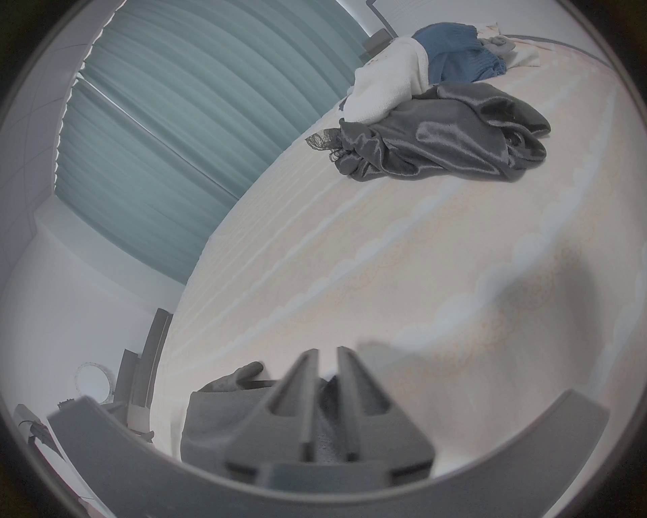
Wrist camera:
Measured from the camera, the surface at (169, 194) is 1.250 m away.
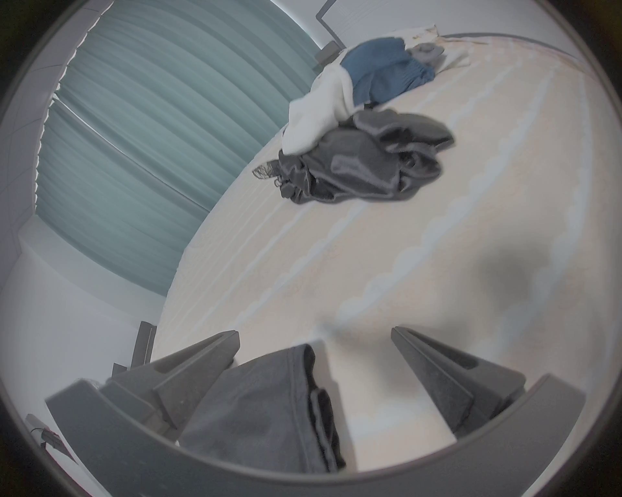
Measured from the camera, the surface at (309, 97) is 0.198 m away.
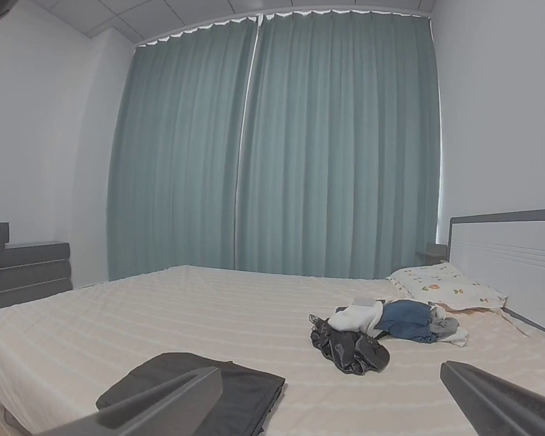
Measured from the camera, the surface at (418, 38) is 1.734 m away.
